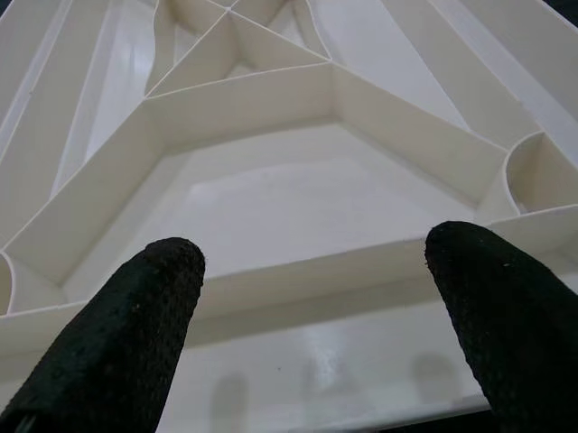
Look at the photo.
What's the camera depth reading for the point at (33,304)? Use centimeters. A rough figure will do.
Approximately 16 cm.

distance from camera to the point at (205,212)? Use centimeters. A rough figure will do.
It's 20 cm away.

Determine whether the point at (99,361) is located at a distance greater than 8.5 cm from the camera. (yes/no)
no

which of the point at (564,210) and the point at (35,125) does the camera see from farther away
The point at (35,125), I'd say.

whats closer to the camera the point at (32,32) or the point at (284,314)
Looks like the point at (284,314).

